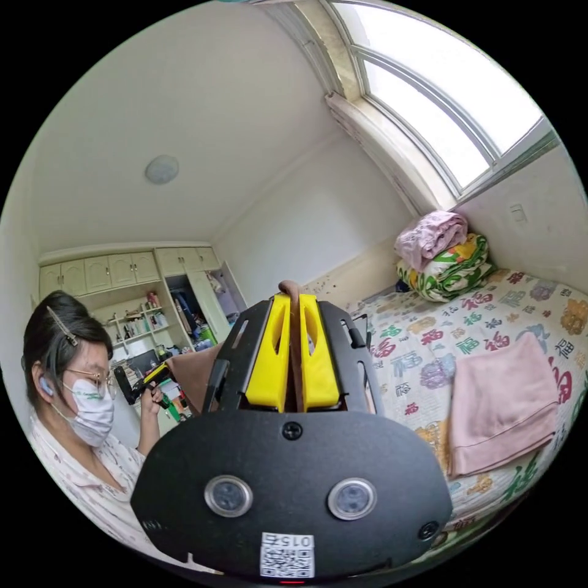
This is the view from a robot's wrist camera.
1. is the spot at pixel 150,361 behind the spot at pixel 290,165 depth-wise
Nope
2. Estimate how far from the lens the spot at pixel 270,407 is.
Roughly 0.2 feet.
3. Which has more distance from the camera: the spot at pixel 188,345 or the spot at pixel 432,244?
Looks like the spot at pixel 188,345.
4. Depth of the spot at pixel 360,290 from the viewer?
The camera is 7.7 feet from the spot at pixel 360,290.
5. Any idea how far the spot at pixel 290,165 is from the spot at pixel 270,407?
It comes to 11.5 feet.
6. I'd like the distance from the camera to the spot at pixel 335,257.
8.2 feet, roughly.
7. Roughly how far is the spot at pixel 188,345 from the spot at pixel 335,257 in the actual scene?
Roughly 8.7 feet in a straight line.
